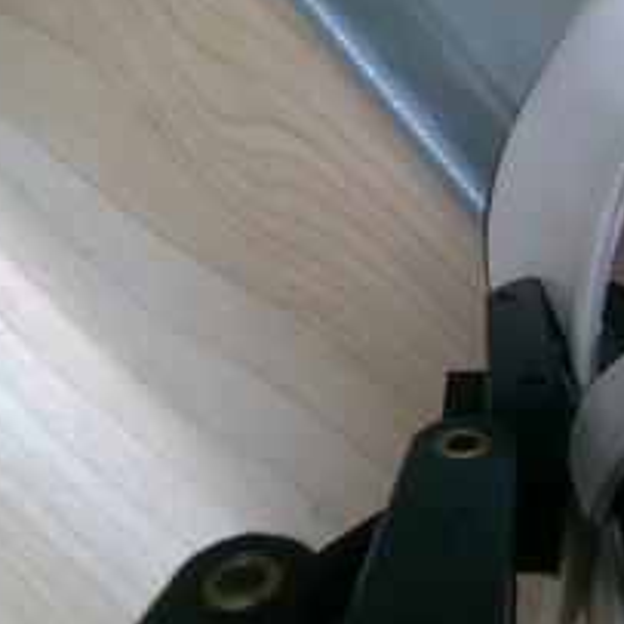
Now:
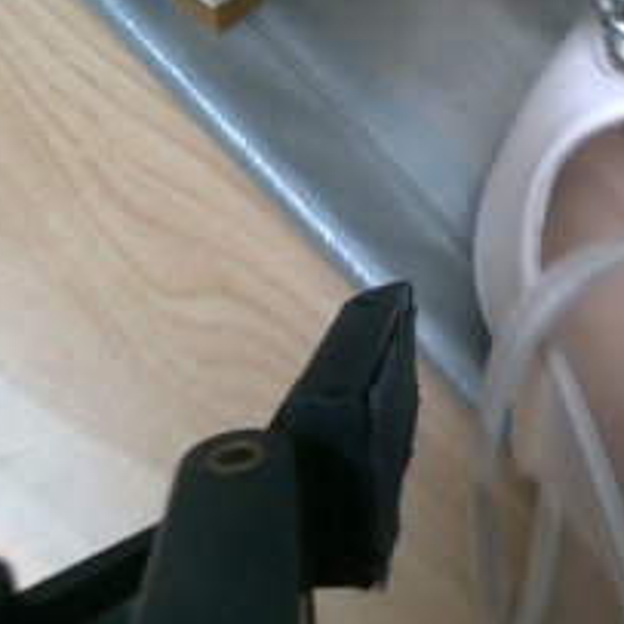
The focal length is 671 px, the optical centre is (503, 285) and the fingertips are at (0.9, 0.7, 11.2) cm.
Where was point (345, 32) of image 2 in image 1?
out of view
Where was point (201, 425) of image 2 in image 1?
[255, 238]
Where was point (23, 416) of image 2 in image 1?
[104, 216]
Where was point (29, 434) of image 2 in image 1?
[109, 231]
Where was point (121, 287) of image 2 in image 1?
[187, 112]
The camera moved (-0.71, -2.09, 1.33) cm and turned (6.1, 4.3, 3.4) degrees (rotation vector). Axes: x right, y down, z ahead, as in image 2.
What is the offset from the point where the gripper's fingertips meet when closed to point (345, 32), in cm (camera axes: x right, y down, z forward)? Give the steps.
Match in image 1: out of view, so can't triangulate
Estimated depth ≈ 17.4 cm
Right of the camera = (x − centre x) × depth ÷ focal length = (345 − 503) × 17.4 ÷ 671 = -4.1 cm
Down from the camera = (y − centre y) × depth ÷ focal length = (32 − 285) × 17.4 ÷ 671 = -6.6 cm
From the fingertips = (right, down, depth) − fingertips = (-4.1, -6.6, 17.4) − (0.9, 0.7, 11.2) = (-5.0, -7.3, 6.2) cm
Between the fingers? no
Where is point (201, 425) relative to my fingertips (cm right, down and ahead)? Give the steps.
Match in image 1: (255, 238)
Lens distortion: small
Corrected for the turn = (255, 238) rotated by (-6.1, -4.3, -3.4) degrees = (196, 326)
Disparity in y = 326 − 425 = -99 px
Pixels from centre = 326 − 285 = 41 px
Depth = (focal length × move down − pixels from centre × move ahead) ÷ disparity = (671 × (-2.09) − 41 × 1.33) ÷ (-99) = (-1402.39 − 54.53) ÷ (-99) = -1456.92 ÷ (-99) = 14.7 cm
Right of the camera = (x − centre x) × depth ÷ focal length = (201 − 503) × 14.7 ÷ 671 = -6.6 cm
Down from the camera = (y − centre y) × depth ÷ focal length = (425 − 285) × 14.7 ÷ 671 = 3.1 cm
From the fingertips = (right, down, depth) − fingertips = (-6.6, 3.1, 14.7) − (0.9, 0.7, 11.2) = (-7.5, 2.4, 3.5) cm
Between the fingers? no
